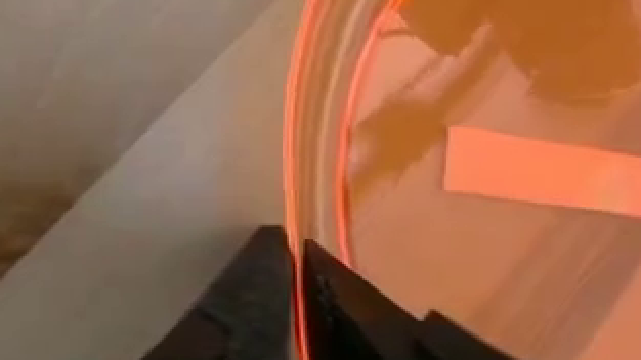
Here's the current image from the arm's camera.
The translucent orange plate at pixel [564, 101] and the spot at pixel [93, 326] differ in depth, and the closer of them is the spot at pixel [93, 326].
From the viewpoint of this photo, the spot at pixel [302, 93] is 116 mm away.
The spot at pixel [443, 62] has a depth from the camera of 129 mm.
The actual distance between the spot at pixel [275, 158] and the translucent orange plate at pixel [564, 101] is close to 64 mm.
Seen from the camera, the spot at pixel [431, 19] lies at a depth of 128 mm.
